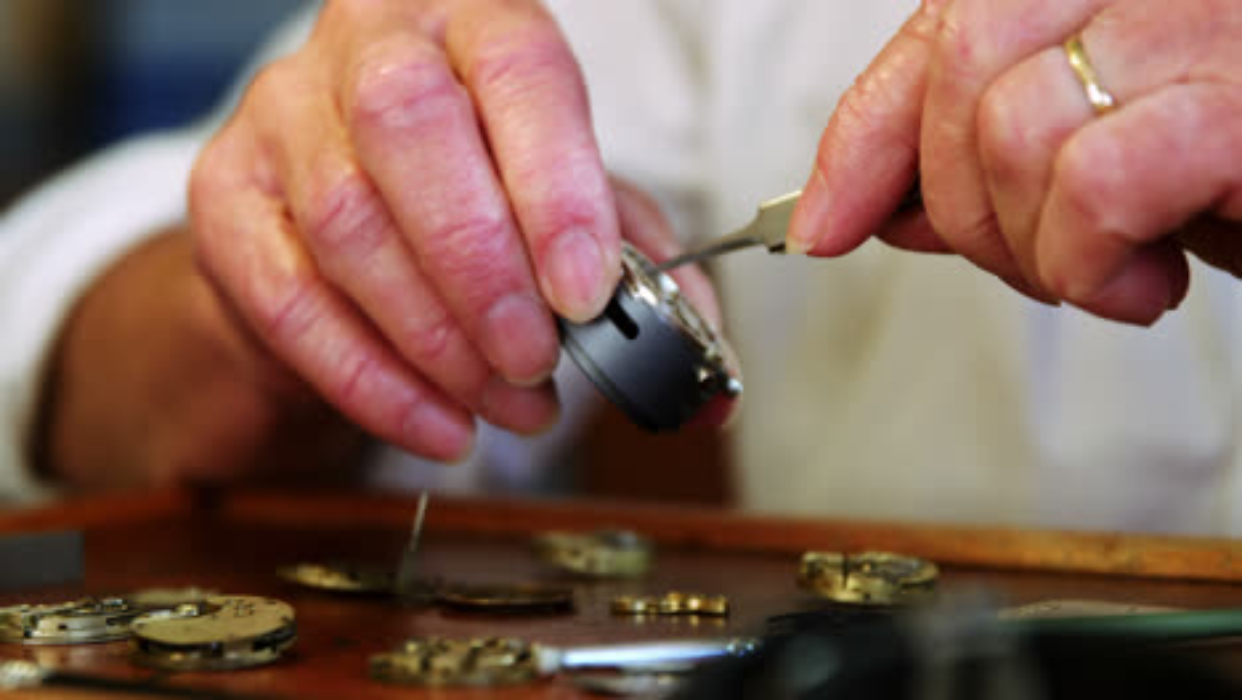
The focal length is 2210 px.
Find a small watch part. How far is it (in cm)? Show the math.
Location: (654, 351)
Opposite edges: (609, 303), (723, 420)
Size in pixels = √((723 − 609)² + (420 − 303)²) = 163 px
Real size ≈ 3.1 cm
Distance = focal length × real size / size in pixels = 2210 × 3.1 / 163 = 42.0 cm
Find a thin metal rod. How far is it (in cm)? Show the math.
Location: (412, 547)
Opposite edges: (402, 592), (425, 491)
Size in pixels = √((425 − 402)² + (592 − 491)²) = 104 px
Real size ≈ 2.1 cm
Distance = focal length × real size / size in pixels = 2210 × 2.1 / 104 = 44.6 cm
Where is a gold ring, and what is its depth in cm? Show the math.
Location: (1089, 75)
Opposite edges: (1070, 38), (1107, 112)
Size in pixels = √((1107 − 1070)² + (112 − 38)²) = 83 px
Real size ≈ 1.4 cm
Distance = focal length × real size / size in pixels = 2210 × 1.4 / 83 = 37.3 cm
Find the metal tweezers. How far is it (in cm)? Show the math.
Location: (768, 229)
Opposite edges: (656, 266), (919, 186)
Size in pixels = √((919 − 656)² + (266 − 186)²) = 275 px
Real size ≈ 5.3 cm
Distance = focal length × real size / size in pixels = 2210 × 5.3 / 275 = 42.6 cm
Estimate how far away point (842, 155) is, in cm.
40.3
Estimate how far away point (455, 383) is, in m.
0.476
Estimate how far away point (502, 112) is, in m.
0.442
